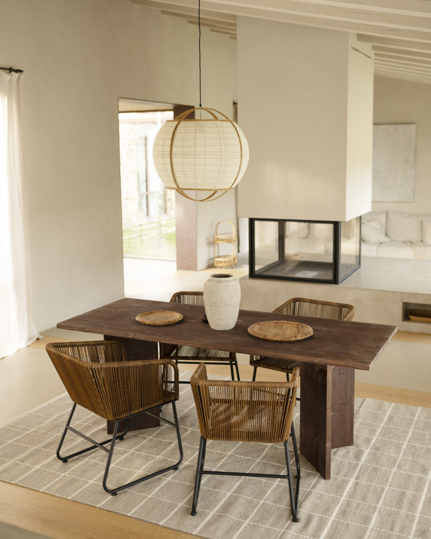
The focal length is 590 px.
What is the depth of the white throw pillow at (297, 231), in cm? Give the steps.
Edge pixels: (285, 230), (308, 230)
Real size ≈ 22.7 cm
Size in the image = 308 - 285 = 23 px
Depth = focal length · real size / size in the image = 590 · 22.7 / 23 = 582.3 cm
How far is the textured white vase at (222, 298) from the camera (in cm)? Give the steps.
Edge pixels: (222, 273), (222, 330)
Real size ≈ 31.2 cm
Size in the image = 330 - 273 = 57 px
Depth = focal length · real size / size in the image = 590 · 31.2 / 57 = 322.9 cm
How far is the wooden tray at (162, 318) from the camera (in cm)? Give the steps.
Edge pixels: (135, 318), (182, 318)
Real size ≈ 27.9 cm
Size in the image = 182 - 135 = 47 px
Depth = focal length · real size / size in the image = 590 · 27.9 / 47 = 350.2 cm
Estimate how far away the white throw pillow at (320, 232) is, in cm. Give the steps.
Edge pixels: (308, 232), (333, 232)
Real size ≈ 24.1 cm
Size in the image = 333 - 308 = 25 px
Depth = focal length · real size / size in the image = 590 · 24.1 / 25 = 568.8 cm
